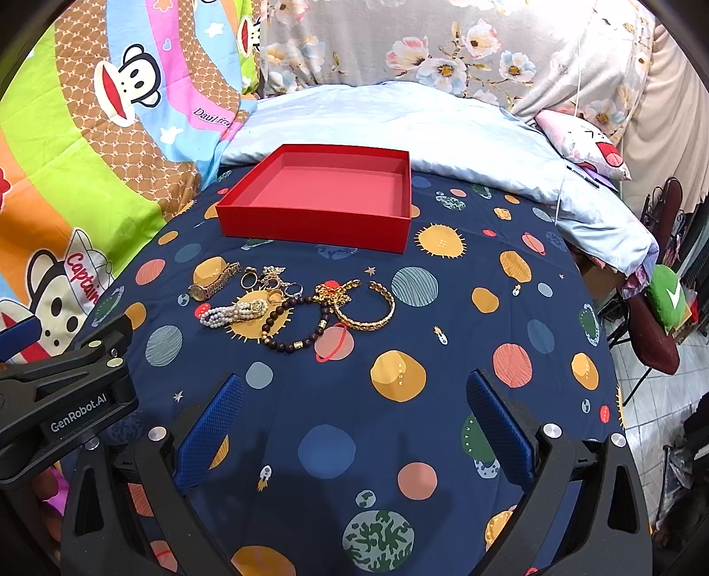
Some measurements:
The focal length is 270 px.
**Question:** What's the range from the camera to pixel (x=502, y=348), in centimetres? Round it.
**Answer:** It's 24 centimetres away.

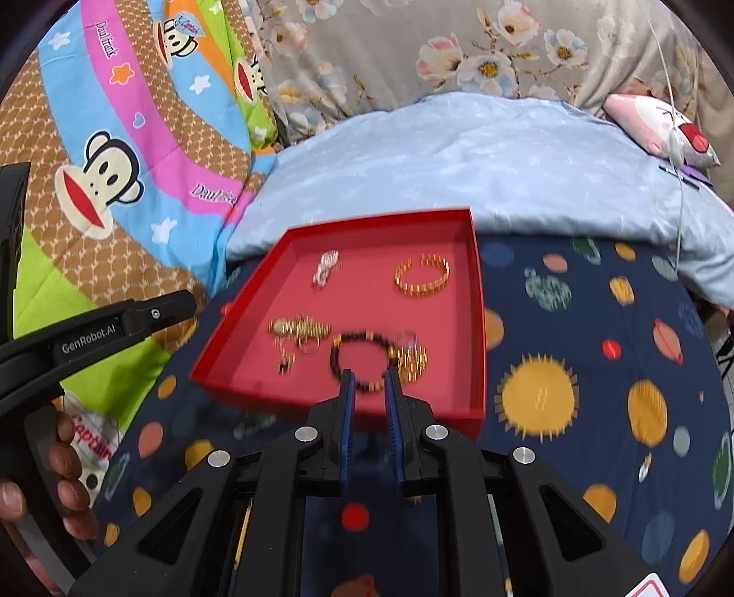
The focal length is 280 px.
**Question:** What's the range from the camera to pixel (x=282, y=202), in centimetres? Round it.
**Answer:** It's 47 centimetres away.

